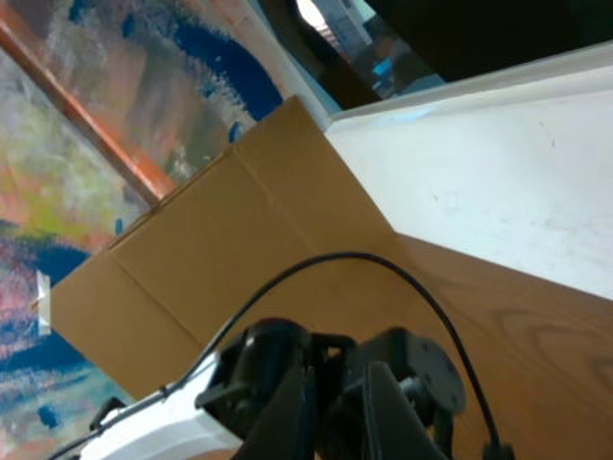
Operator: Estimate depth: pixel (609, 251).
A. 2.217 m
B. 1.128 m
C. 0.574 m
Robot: C
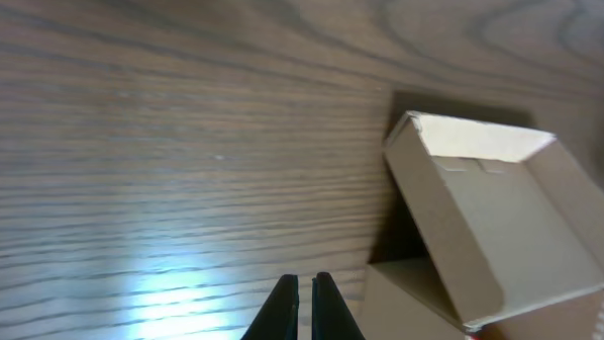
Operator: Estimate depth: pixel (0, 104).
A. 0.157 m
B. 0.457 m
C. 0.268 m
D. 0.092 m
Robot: A
